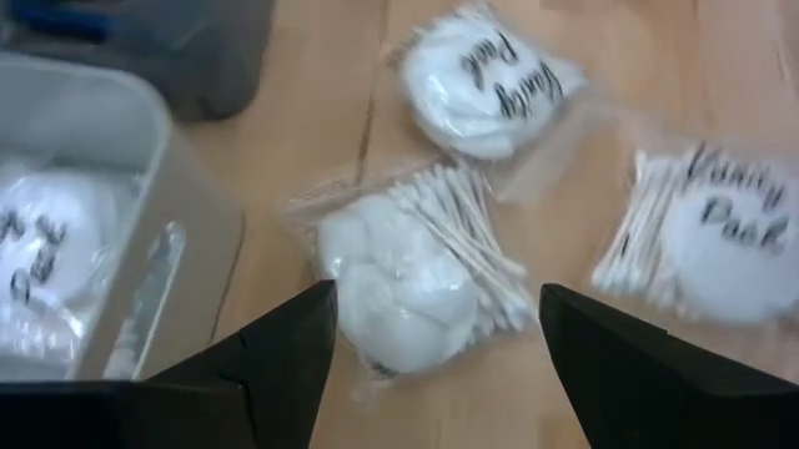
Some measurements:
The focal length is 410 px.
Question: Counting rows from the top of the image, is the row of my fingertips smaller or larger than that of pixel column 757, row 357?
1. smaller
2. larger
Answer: 1.

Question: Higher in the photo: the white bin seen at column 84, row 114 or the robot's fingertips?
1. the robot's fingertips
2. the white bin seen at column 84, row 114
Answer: 2.

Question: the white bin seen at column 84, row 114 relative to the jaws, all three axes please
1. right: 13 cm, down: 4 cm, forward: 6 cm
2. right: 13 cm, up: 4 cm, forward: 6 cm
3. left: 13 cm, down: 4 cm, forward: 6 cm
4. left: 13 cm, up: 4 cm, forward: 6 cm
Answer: 4.

